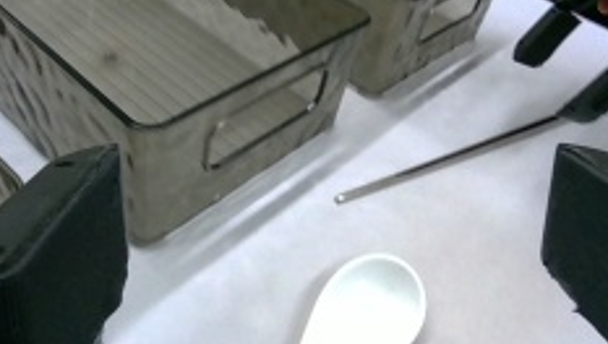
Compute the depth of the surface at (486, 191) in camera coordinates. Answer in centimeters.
33.6 cm
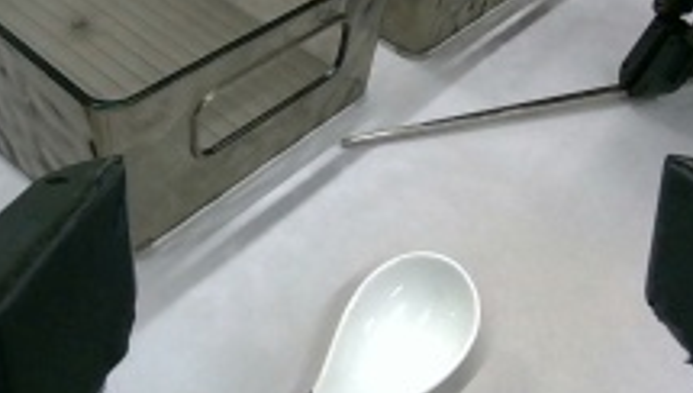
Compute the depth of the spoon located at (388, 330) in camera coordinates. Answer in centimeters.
25.3 cm
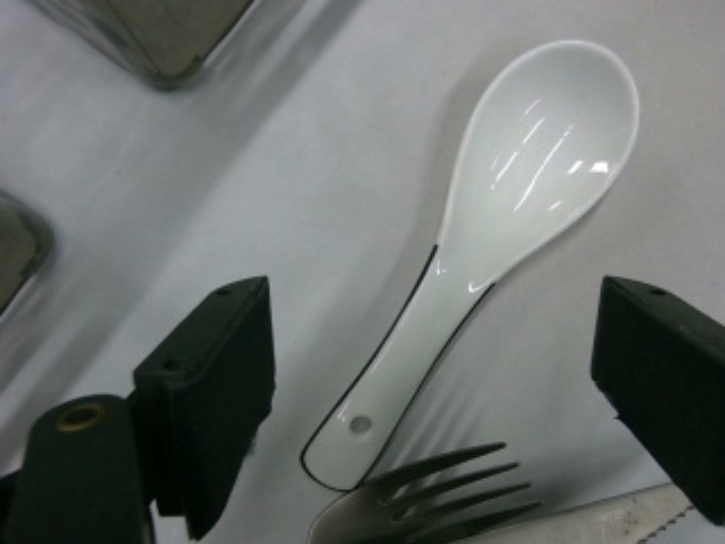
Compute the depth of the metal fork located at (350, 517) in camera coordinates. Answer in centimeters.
13.0 cm
